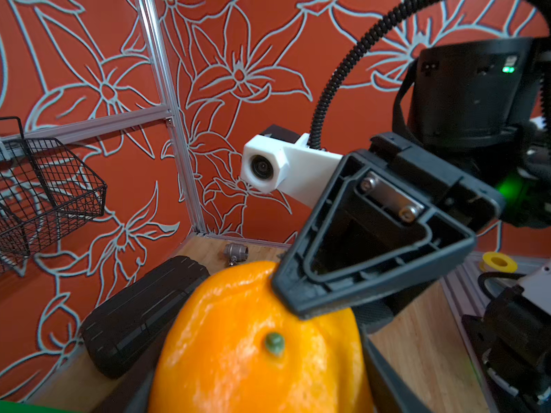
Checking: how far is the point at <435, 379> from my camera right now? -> The point at <435, 379> is at a depth of 0.398 metres.
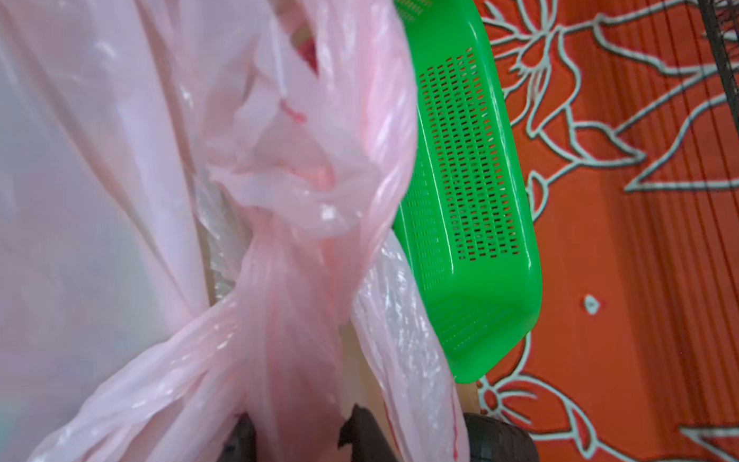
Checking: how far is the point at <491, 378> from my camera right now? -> The point at <491, 378> is at a depth of 0.532 metres.
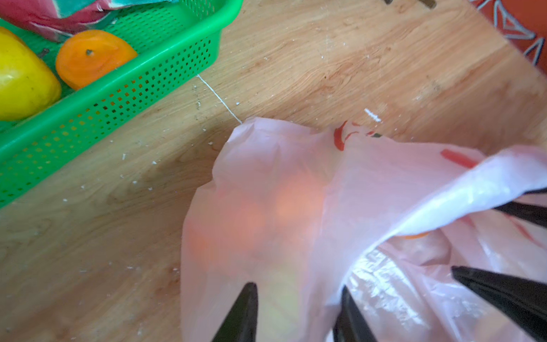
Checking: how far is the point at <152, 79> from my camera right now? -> The point at <152, 79> is at a depth of 0.249 metres.
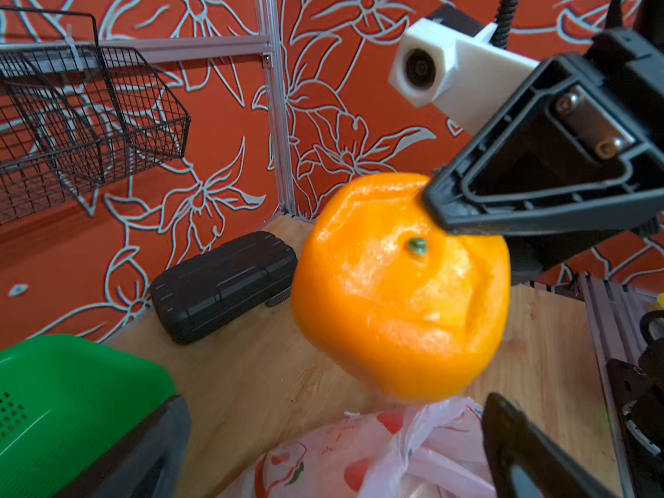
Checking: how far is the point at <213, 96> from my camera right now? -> The point at <213, 96> is at a depth of 0.598 metres.
